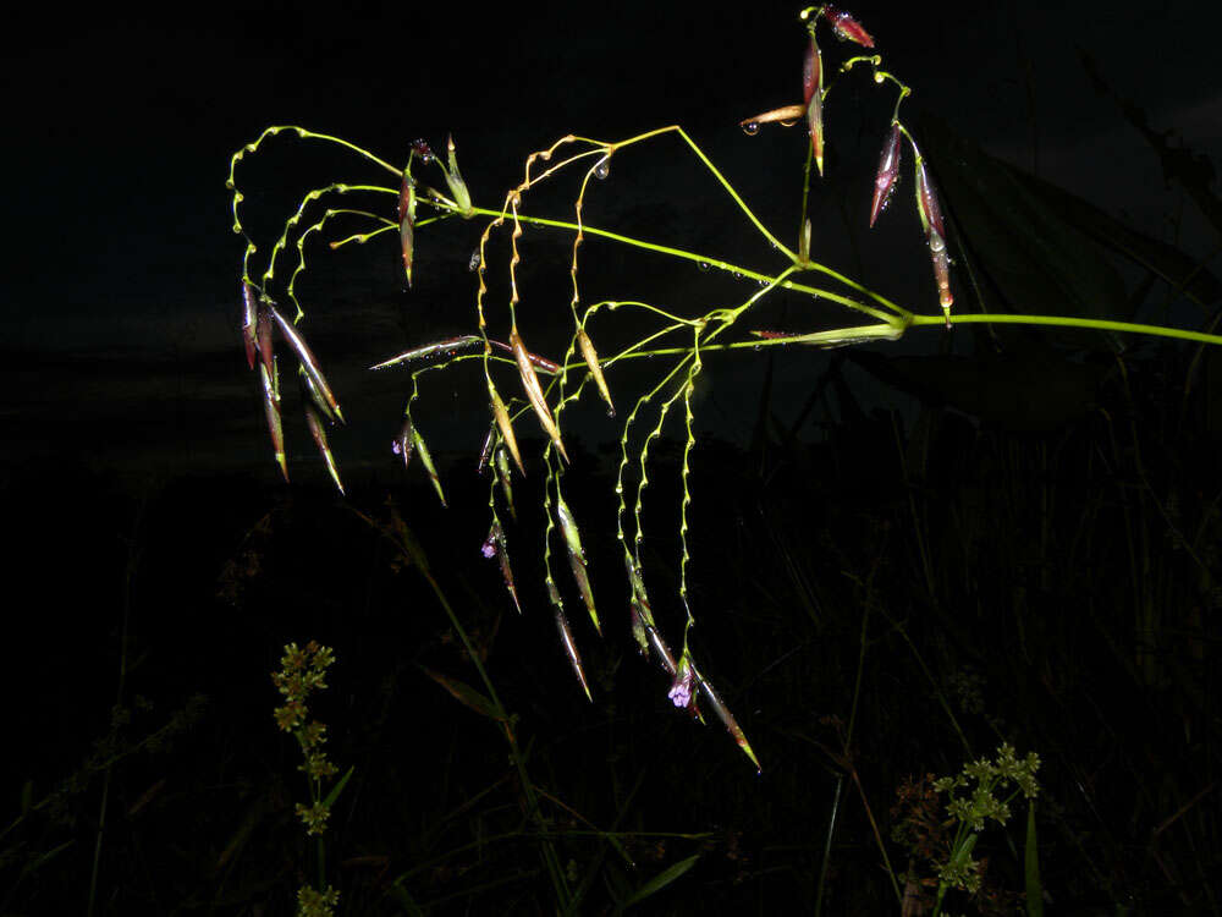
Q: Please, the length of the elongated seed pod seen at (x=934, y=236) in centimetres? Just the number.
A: 2.2
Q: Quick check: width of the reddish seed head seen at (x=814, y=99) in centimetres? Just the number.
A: 0.2
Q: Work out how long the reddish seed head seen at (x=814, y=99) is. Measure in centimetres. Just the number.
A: 1.7
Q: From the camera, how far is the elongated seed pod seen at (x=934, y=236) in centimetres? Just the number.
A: 15.6
